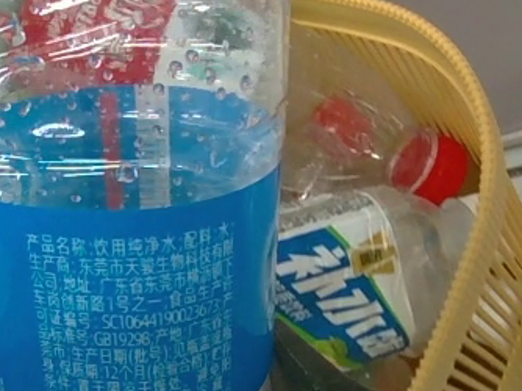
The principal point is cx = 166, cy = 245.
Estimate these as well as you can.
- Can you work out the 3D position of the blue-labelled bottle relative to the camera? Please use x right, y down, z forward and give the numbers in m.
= [-0.009, -0.033, 0.095]
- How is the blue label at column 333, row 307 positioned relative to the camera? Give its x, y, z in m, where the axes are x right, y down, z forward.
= [0.058, 0.021, 0.235]
